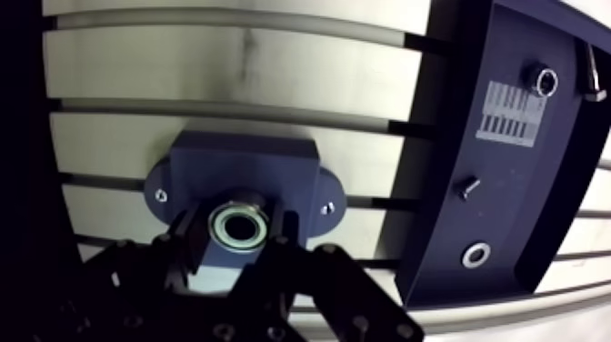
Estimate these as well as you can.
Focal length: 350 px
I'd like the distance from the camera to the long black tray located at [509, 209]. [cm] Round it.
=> 22
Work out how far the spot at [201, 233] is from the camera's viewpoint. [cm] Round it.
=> 16
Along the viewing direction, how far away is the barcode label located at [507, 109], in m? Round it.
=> 0.18
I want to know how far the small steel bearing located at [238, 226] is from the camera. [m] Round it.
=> 0.18
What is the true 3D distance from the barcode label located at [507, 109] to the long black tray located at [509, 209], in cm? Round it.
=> 8
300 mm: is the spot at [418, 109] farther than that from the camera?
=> No.
